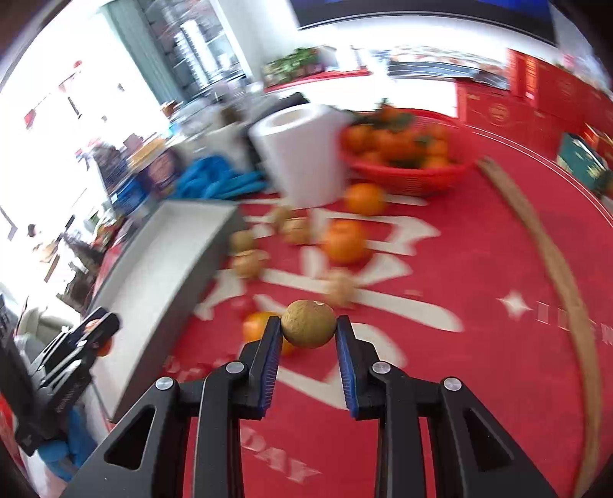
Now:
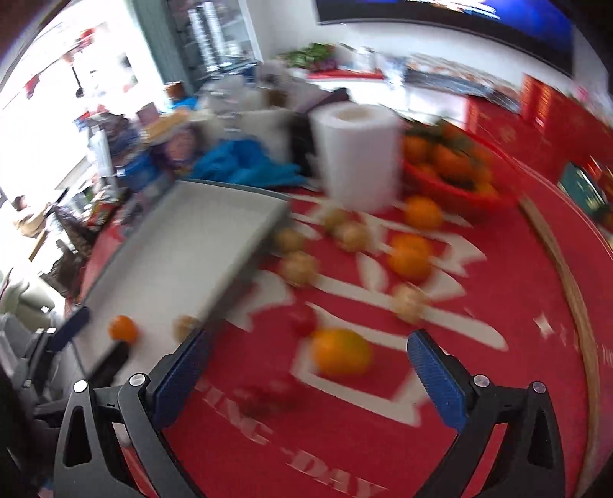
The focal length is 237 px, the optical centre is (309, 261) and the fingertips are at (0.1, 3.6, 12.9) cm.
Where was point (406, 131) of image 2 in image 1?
[352, 122]
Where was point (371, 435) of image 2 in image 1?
[302, 415]
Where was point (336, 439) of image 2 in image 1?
[271, 416]
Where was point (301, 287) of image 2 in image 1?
[251, 280]
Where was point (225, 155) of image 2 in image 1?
[197, 172]
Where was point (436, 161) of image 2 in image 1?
[378, 146]
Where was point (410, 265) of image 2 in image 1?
[342, 250]
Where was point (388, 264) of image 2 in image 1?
[328, 252]
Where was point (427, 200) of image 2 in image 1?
[367, 186]
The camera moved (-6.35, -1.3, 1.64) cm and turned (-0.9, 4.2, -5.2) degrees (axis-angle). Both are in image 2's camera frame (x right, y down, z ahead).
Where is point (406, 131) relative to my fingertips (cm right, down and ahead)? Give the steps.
Match in image 1: (352, 122)
Lens distortion: too large to triangulate
Depth by eye ≈ 21.1 cm
Right of the camera ≈ 10.5 cm
Down from the camera ≈ -14.1 cm
From the fingertips = (right, down, depth) - fingertips = (10.5, -14.1, 21.1) - (0.1, 3.6, 12.9) = (10.4, -17.7, 8.2) cm
Would the fingertips close on that exact spot? no
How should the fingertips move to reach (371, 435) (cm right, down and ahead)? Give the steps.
Match in image 1: (302, 415)
Lens distortion: too large to triangulate
Depth by eye ≈ 11.8 cm
Right of the camera ≈ 4.0 cm
Down from the camera ≈ 11.2 cm
From the fingertips = (right, down, depth) - fingertips = (4.0, 11.2, 11.8) - (0.1, 3.6, 12.9) = (3.9, 7.6, -1.1) cm
Would the fingertips close on that exact spot? no
